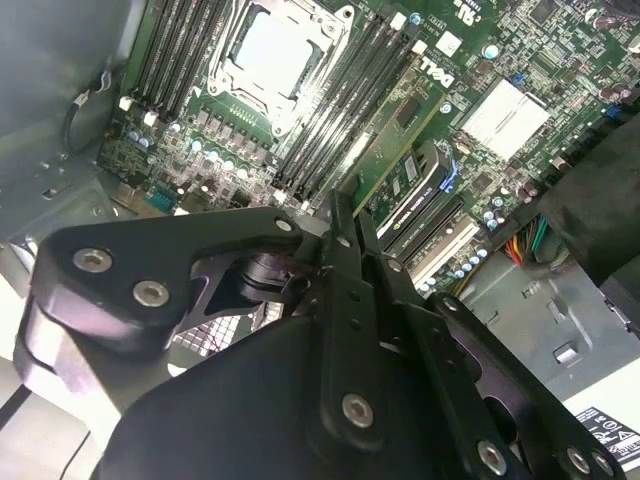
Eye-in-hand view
The distance from the camera to the spot at [82, 153] is 30.1 cm.
The difference in camera distance, the spot at [268, 150] minus the spot at [503, 36], is 6.0 cm.
The straight-line distance between the spot at [197, 407] and the spot at [28, 410] is 177.7 cm.
Of the spot at [14, 415] and the spot at [197, 407], the lower depth value goes to the spot at [197, 407].
Looking at the spot at [28, 410] and the spot at [112, 92], the one further back is the spot at [28, 410].
The spot at [14, 415] and the spot at [82, 153] sit about 154.4 cm from each other.
